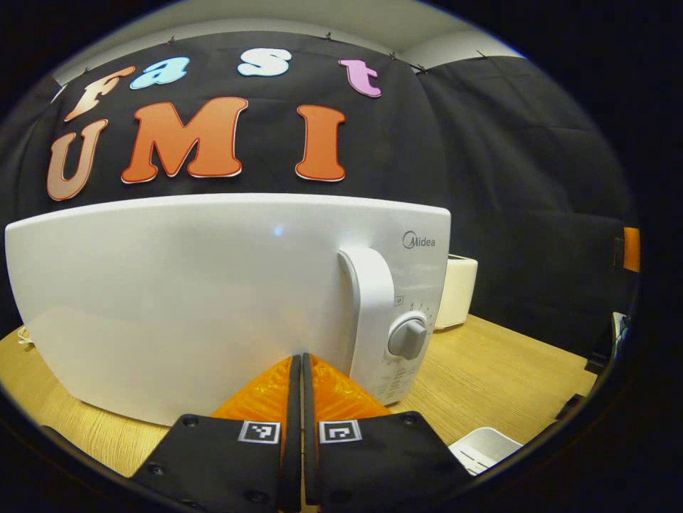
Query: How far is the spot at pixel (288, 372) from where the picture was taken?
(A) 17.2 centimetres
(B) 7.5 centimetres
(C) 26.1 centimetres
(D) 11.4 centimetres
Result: D
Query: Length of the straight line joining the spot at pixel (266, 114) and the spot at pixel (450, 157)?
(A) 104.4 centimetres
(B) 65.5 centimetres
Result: B
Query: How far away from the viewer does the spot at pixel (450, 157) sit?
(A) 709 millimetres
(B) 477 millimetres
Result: A
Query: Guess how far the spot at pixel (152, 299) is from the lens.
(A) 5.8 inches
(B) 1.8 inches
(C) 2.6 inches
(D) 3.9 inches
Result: D
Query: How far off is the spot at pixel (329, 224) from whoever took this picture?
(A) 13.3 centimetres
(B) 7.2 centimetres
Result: A
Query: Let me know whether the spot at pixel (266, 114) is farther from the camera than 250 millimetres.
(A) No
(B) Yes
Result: B
